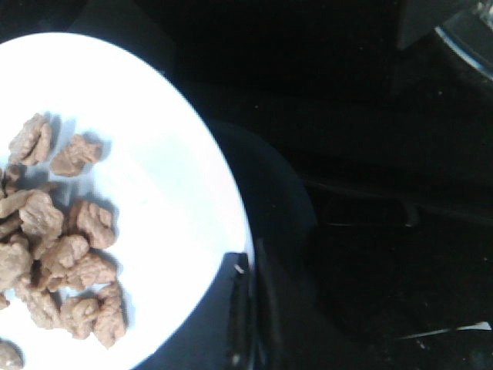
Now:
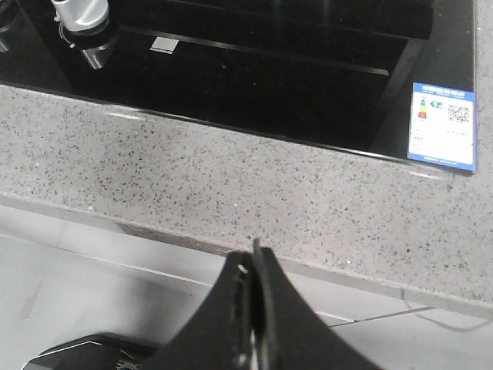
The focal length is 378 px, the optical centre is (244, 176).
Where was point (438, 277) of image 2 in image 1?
out of view
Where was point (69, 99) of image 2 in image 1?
out of view
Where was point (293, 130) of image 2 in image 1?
out of view
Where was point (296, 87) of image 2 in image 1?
out of view
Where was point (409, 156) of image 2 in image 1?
out of view
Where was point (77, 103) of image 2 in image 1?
out of view
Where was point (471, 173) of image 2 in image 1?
out of view
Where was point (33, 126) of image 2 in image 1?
out of view
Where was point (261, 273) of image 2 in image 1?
on the gripper
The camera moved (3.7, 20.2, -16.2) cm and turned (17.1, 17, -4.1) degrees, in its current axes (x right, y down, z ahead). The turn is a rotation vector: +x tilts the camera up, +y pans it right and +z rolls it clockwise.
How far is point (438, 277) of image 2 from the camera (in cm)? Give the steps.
Same point in image 1: out of view, so can't triangulate
Estimated depth ≈ 24.1 cm
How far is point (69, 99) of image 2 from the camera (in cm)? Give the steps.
Same point in image 1: out of view, so can't triangulate
Estimated depth ≈ 29.6 cm
